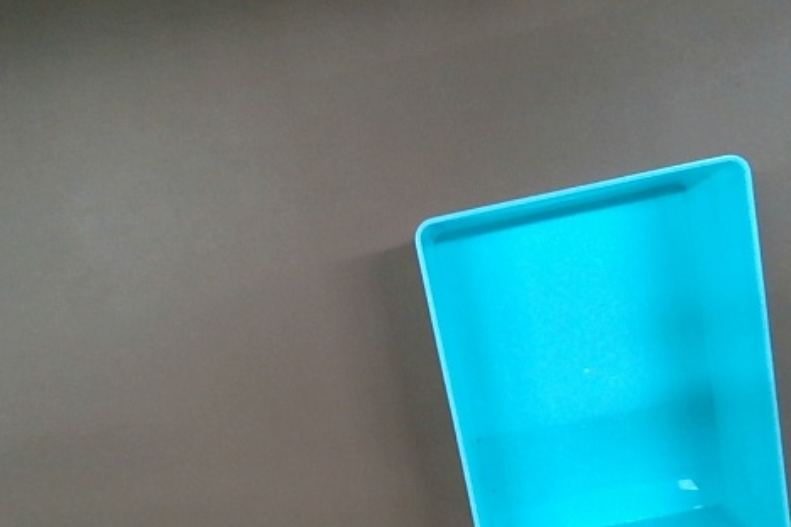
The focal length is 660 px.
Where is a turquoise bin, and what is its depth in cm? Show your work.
Position in the image: (602, 328)
Opposite edges: (454, 416), (772, 358)
Size in the image = √((772 - 454)² + (416 - 358)²) = 323 px
True size ≈ 26.2 cm
Depth = focal length × true size / size in the image = 660 × 26.2 / 323 = 53.5 cm
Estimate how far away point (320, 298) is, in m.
0.59
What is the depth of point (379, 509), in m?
0.62
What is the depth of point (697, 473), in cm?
59.2
